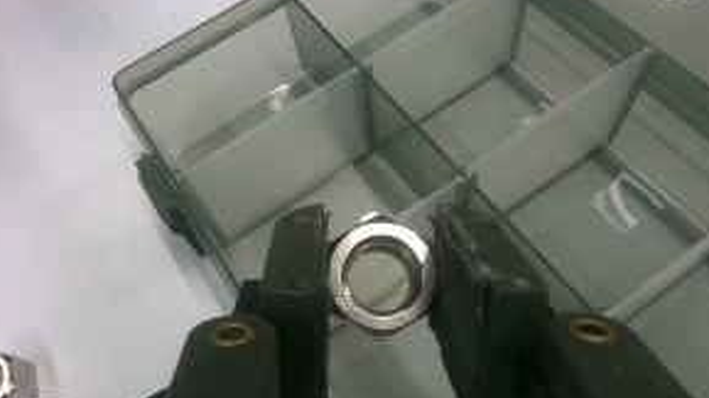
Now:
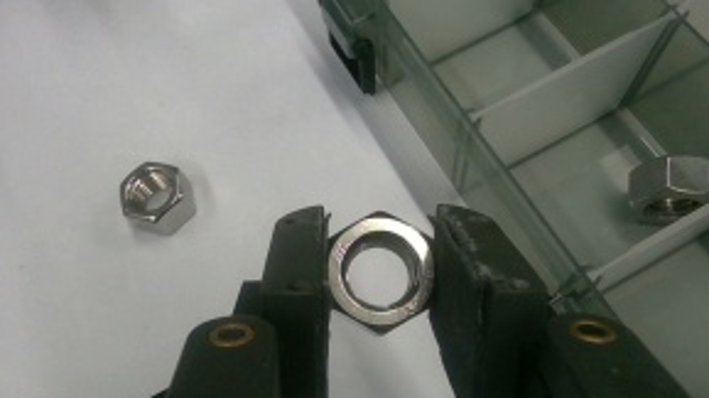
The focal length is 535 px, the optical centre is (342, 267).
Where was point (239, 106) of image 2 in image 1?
[85, 275]
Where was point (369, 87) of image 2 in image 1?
[203, 250]
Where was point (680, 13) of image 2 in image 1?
[468, 176]
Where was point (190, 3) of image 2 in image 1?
[44, 169]
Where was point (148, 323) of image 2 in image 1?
out of view
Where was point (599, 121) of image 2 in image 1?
hidden
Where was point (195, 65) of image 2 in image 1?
[45, 233]
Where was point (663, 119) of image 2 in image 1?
hidden
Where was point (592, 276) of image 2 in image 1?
out of view
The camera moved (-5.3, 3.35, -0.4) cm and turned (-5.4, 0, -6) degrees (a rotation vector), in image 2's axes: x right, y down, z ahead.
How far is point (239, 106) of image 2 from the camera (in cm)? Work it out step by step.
Same point in image 1: (85, 275)
Lens distortion: small
With the camera's turn undone = (85, 275) rotated by (5.4, 0, 6) degrees = (87, 197)
Disparity in x = 87 - 239 = -152 px
Pixels from centre = 87 - 342 = -255 px
Depth = (focal length · move right - pixels from centre · move ahead) / disparity = (535 · (-5.3) - (-255) · (-0.4)) / (-152) = (-2835.5 - 102) / (-152) = -2937.5 / (-152) = 19.3 cm
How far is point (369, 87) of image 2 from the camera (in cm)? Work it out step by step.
Same point in image 1: (203, 250)
Lens distortion: small
With the camera's turn undone = (203, 250) rotated by (5.4, 0, 6) degrees = (207, 185)
Disparity in x = 207 - 369 = -162 px
Pixels from centre = 207 - 342 = -135 px
Depth = (focal length · move right - pixels from centre · move ahead) / disparity = (535 · (-5.3) - (-135) · (-0.4)) / (-162) = (-2835.5 - 54) / (-162) = -2889.5 / (-162) = 17.8 cm
